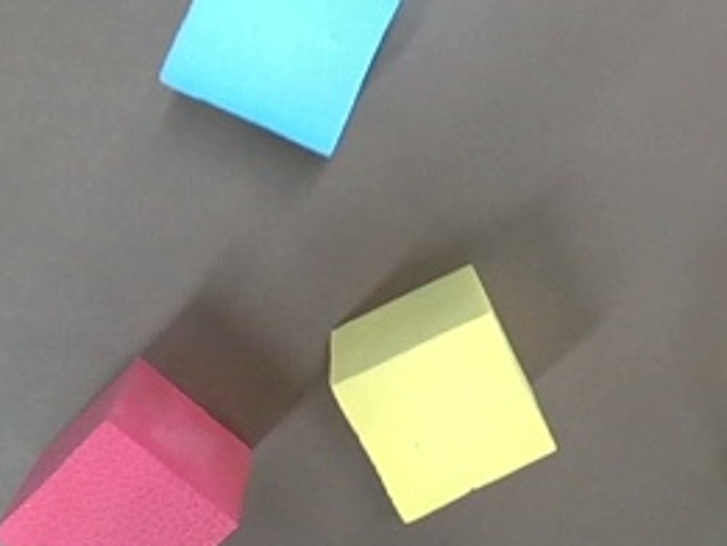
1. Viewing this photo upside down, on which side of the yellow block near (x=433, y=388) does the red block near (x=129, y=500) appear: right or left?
Right
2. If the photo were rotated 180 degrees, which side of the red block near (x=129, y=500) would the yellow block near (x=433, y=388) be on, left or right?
Left
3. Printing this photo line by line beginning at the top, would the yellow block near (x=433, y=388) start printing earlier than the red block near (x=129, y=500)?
Yes
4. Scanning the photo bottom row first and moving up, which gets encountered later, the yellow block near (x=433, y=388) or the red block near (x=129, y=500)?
The yellow block
